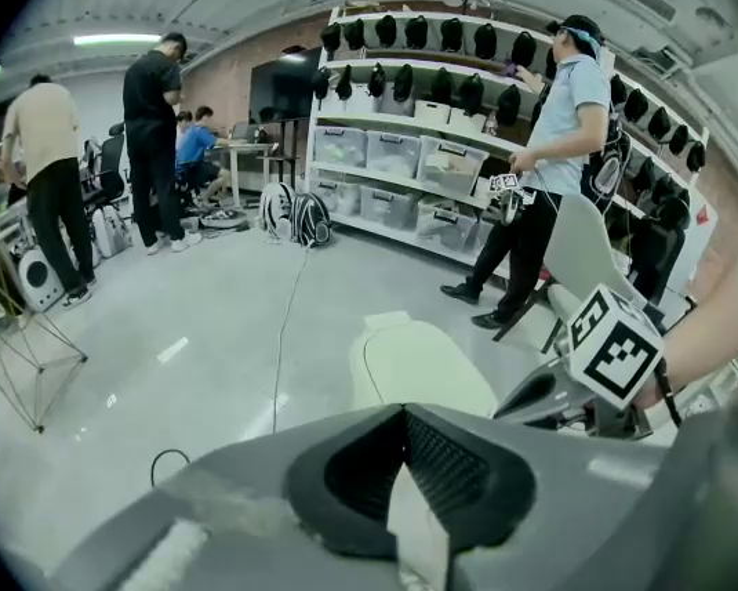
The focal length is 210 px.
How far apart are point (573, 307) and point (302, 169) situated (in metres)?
2.83

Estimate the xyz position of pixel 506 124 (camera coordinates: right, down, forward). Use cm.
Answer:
(87.1, -114.0, 96.1)

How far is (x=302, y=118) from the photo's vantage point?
65.19 inches

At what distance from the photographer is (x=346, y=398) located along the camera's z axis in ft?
2.35

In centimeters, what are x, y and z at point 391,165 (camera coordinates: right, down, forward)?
(14.9, -99.6, 143.1)

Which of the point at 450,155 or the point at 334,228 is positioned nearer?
the point at 450,155

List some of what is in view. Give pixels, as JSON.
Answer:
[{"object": "bin", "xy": [411, 367]}]

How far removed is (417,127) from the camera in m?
1.25

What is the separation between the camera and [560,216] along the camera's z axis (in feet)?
1.60

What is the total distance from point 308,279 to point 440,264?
109.7 centimetres

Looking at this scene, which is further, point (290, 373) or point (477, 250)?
point (477, 250)

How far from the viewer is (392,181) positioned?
1445mm

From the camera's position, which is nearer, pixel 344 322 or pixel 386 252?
pixel 344 322

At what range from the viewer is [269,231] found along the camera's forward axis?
174.0 centimetres

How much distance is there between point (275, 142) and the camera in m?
2.29

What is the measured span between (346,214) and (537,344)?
1809 millimetres

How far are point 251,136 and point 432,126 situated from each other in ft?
8.05

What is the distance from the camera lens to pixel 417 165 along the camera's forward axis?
1.34 metres
